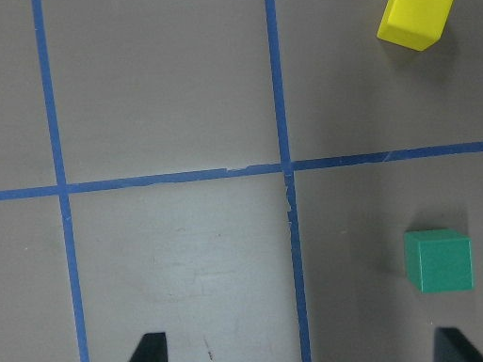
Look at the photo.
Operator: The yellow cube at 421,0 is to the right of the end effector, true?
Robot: Yes.
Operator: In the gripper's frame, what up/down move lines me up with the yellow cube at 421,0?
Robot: 19.3 cm up.
